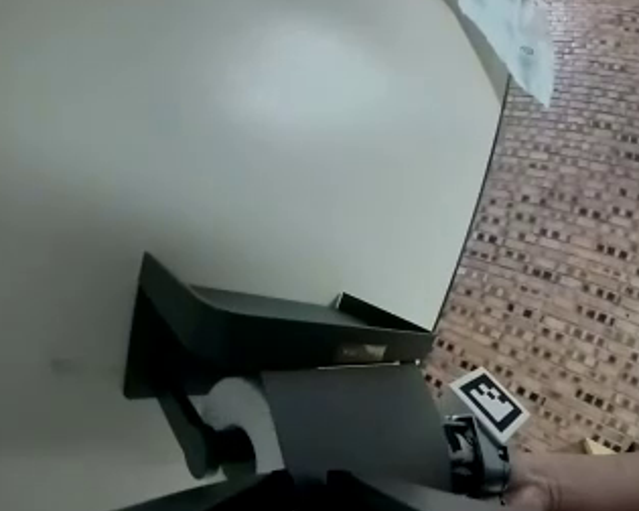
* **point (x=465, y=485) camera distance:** 171 mm.
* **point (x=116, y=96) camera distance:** 143 mm.
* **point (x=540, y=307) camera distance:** 1796 mm.
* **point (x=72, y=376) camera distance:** 140 mm.
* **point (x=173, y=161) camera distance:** 170 mm.
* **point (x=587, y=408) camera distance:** 1368 mm.
